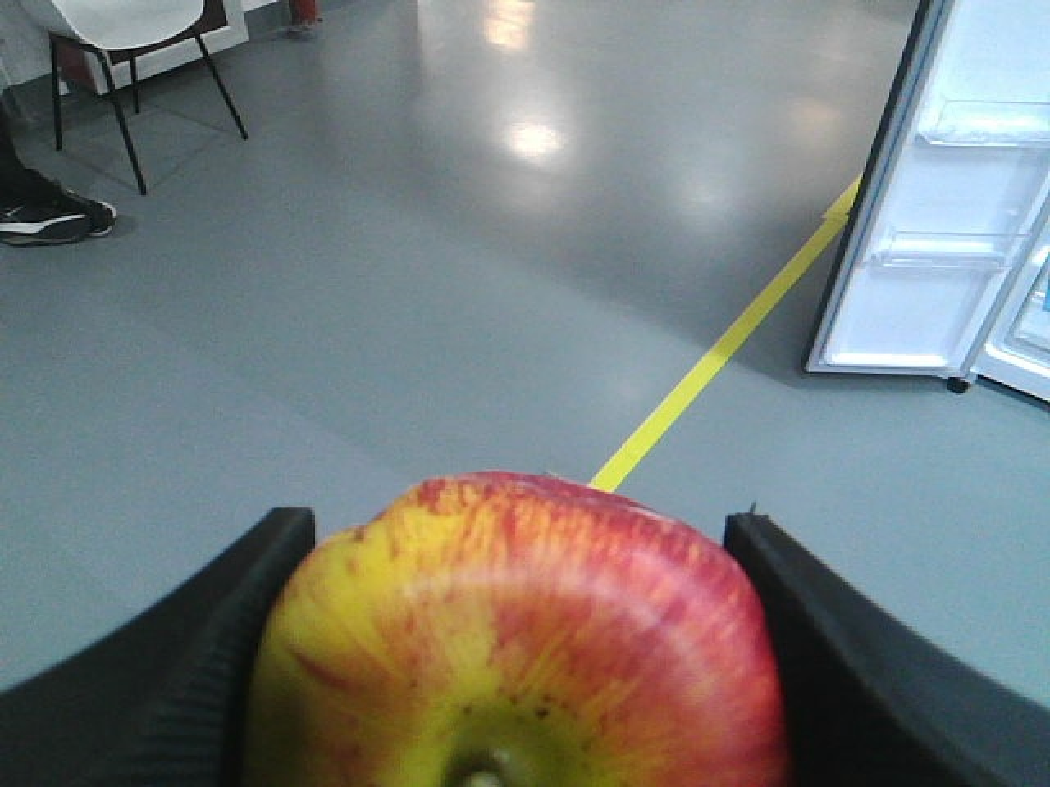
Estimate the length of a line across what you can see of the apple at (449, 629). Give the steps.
Real size ≈ 6.0 cm
Opposite edges: (264, 629), (765, 629)
Size in pixels = 765 - 264 = 501 px
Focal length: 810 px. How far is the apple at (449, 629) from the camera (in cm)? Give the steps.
Distance from the camera = focal length × real size / size in pixels = 810 × 6.0 / 501 = 9.7 cm
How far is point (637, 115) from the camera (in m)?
3.040
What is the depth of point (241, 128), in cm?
285.1
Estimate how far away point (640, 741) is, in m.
0.090
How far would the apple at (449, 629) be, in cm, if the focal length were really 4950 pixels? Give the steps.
Distance from the camera = focal length × real size / size in pixels = 4950 × 6.0 / 501 = 59.3 cm
